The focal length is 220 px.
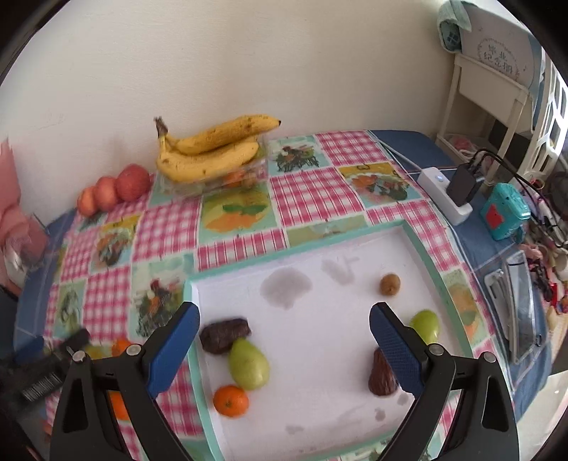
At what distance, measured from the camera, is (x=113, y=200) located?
0.353 meters

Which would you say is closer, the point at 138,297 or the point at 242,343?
the point at 242,343

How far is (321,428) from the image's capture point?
157 millimetres

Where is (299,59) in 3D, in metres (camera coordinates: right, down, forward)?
(0.032, -0.349, 0.303)

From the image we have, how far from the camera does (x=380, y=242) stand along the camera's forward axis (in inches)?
10.47

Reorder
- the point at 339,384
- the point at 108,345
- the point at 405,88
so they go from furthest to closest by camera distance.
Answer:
1. the point at 405,88
2. the point at 108,345
3. the point at 339,384

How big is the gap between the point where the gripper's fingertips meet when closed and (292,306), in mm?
109

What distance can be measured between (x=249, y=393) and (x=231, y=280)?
0.134 metres

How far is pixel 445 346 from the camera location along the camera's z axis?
18.2 cm

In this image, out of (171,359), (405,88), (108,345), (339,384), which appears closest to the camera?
(171,359)

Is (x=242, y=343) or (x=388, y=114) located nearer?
(x=242, y=343)

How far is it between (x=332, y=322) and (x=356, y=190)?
0.662ft

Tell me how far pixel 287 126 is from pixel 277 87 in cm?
9.2

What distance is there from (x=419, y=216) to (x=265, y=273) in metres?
0.240

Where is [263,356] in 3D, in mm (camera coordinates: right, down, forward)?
(-18, 105, 183)

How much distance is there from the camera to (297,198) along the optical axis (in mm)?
317

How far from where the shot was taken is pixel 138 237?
1.008ft

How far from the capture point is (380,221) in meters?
0.284

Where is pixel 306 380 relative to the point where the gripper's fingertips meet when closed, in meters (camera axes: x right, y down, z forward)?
(0.023, 0.101, 0.058)

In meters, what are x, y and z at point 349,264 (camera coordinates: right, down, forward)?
(0.080, 0.025, 0.255)

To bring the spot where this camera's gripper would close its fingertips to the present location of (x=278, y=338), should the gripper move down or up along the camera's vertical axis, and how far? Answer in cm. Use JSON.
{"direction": "down", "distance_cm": 6.3}

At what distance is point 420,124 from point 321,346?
0.588 metres

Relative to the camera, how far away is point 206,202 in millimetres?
337

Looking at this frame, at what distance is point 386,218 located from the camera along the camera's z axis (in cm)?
28.5

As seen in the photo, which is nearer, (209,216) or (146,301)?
(146,301)

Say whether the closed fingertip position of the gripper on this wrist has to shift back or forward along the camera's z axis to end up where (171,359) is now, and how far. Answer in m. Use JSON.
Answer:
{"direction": "back", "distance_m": 0.057}

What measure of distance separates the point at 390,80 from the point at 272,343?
21.85 inches
